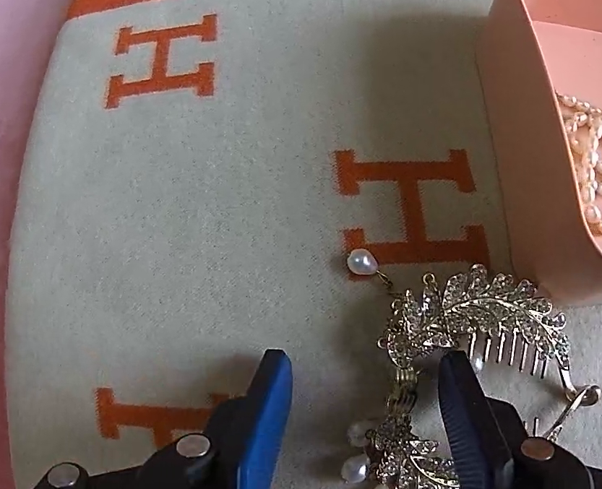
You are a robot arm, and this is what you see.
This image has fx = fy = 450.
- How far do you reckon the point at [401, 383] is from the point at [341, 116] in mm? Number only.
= 91
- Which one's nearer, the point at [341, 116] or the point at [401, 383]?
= point at [401, 383]
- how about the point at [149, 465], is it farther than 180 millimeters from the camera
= nope
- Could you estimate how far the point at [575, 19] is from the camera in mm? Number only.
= 150
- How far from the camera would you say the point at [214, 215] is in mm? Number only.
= 144
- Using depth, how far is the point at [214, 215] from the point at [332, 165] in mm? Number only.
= 42
